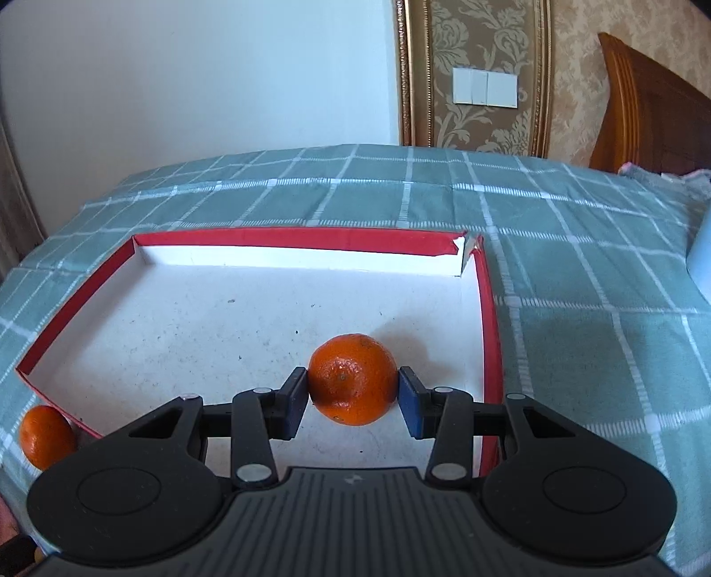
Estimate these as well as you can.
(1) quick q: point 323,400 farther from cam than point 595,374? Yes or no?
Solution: no
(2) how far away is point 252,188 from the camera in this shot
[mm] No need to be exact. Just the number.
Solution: 426
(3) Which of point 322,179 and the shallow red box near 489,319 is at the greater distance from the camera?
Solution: point 322,179
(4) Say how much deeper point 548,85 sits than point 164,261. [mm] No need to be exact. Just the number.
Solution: 331
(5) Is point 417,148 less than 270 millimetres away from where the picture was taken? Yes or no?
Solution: no
